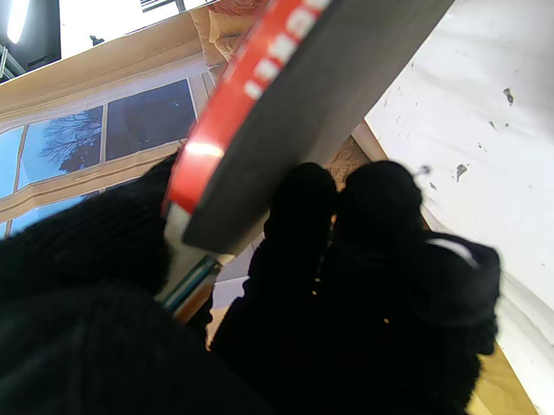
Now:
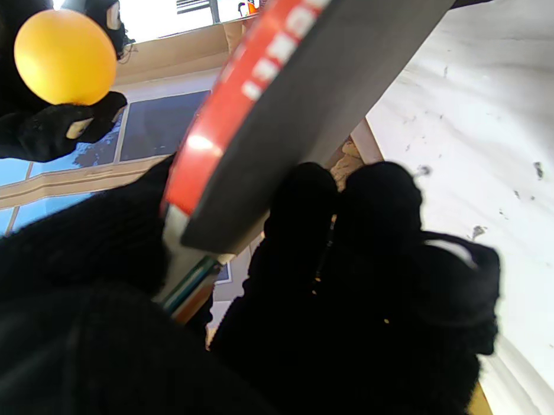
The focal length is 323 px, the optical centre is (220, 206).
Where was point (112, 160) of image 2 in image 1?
[98, 161]
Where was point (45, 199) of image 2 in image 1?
[36, 208]
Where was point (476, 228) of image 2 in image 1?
[459, 166]
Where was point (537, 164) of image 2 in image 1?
[506, 90]
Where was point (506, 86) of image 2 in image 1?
[469, 21]
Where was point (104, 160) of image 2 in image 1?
[90, 162]
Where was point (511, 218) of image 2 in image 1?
[490, 149]
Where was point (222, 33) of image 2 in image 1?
[189, 21]
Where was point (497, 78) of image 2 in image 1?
[459, 14]
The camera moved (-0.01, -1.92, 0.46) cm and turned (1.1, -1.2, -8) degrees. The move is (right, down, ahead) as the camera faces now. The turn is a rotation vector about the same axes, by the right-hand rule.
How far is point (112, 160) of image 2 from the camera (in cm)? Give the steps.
In image 1: (98, 161)
Lens distortion: small
Without the rotation = (98, 161) rotated by (-1.1, 1.2, 8) degrees = (113, 152)
Shift in y = 152 − 160 = -8 px, too small to triangulate
Estimated depth ≈ 70.0 cm
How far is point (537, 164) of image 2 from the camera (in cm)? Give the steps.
In image 1: (506, 90)
Lens distortion: small
Without the rotation = (506, 90) rotated by (-1.1, 1.2, 8) degrees = (530, 137)
Shift in y = 137 − 164 = -27 px
Pixels from centre = 137 − 206 = -69 px
Depth = (focal length × move down − pixels from centre × move ahead) ÷ shift = (323 × (-1.92) − (-69) × 0.46) ÷ (-27) = (-620.16 − (-31.74)) ÷ (-27) = -588.42 ÷ (-27) = 21.8 cm
